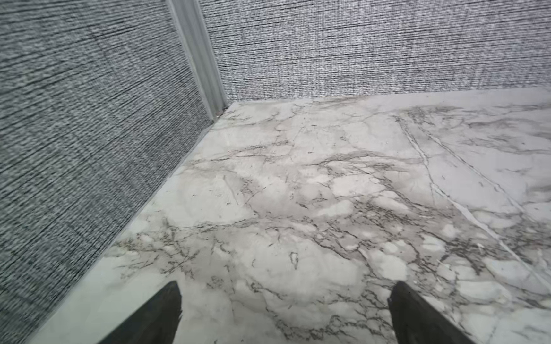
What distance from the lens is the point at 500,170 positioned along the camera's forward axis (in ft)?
0.762

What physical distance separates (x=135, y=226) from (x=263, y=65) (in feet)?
1.257

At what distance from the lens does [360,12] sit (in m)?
0.385

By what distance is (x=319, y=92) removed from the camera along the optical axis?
48.0 cm

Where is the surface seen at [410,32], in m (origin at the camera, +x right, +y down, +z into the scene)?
(0.248, -0.239, 0.382)

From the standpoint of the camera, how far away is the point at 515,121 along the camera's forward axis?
28.7 centimetres

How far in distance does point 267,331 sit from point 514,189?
276 mm

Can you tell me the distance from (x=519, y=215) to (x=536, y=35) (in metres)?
0.357

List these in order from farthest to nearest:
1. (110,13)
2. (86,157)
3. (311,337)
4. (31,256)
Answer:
(110,13) > (86,157) > (31,256) > (311,337)

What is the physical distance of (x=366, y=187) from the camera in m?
0.249

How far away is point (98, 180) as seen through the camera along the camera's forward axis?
0.309 meters

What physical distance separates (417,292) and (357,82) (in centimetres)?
39.7

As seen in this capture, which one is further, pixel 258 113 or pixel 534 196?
pixel 258 113

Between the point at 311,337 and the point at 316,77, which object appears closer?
the point at 311,337

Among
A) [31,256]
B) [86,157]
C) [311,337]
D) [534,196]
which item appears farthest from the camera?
[86,157]

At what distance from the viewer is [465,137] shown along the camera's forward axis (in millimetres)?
282

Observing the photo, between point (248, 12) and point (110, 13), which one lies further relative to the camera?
point (248, 12)

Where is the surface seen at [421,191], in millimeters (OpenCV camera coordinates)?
(162, 20, 230)

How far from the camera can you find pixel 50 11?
0.256 metres

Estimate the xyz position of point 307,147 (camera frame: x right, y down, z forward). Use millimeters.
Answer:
(50, -34, 325)

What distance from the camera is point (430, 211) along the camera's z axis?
211 mm

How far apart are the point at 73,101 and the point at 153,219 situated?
0.172m

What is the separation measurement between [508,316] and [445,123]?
253 millimetres
